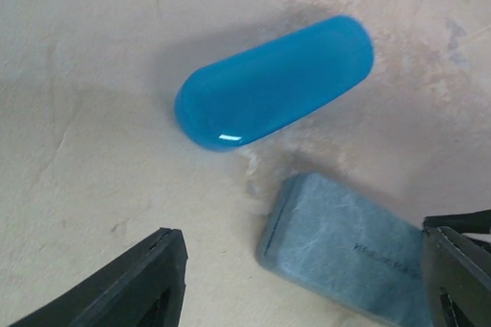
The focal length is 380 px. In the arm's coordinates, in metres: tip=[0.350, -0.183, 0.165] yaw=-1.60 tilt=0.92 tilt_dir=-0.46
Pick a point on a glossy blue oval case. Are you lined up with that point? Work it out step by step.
Glossy blue oval case: pixel (241, 98)
Spot straight below the gripper: (182, 253)
Offset right in the image ≈ 0.018 m
Offset up in the image ≈ 0.089 m
Image right, in the arm's axes = (cos(yaw), sin(yaw)) = (cos(-1.60), sin(-1.60)) = (-0.029, -1.000)
Image up, in the arm's axes = (-sin(yaw), cos(yaw)) = (1.000, -0.029)
Move = offset right × image right + offset up × image up = 0.018 × (-0.029, -1.000) + 0.089 × (1.000, -0.029) = (0.088, -0.021) m
Target = tip + move = (0.350, -0.183) + (0.088, -0.021) = (0.438, -0.204) m
Length of the move = √(0.088² + (-0.021)²) = 0.090 m
Lined up (within 0.02 m)? 0.090 ≥ 0.02, so no
